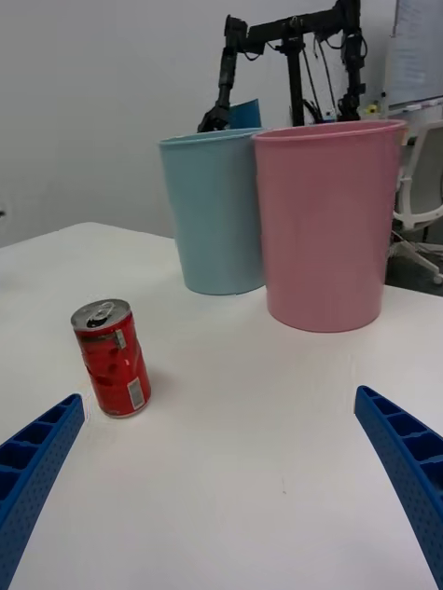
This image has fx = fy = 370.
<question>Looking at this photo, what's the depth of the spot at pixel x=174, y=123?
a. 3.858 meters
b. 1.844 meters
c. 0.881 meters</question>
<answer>b. 1.844 meters</answer>
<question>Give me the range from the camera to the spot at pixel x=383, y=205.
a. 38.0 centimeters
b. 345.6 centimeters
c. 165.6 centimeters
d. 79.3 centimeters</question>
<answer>a. 38.0 centimeters</answer>
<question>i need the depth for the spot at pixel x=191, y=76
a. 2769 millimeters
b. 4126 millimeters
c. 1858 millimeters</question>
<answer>c. 1858 millimeters</answer>
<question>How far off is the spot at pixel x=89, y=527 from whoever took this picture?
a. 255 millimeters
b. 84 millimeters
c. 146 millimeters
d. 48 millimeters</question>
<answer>a. 255 millimeters</answer>
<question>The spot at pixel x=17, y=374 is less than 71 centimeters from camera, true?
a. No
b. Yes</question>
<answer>b. Yes</answer>
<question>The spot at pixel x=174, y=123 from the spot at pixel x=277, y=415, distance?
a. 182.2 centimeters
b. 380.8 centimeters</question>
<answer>a. 182.2 centimeters</answer>
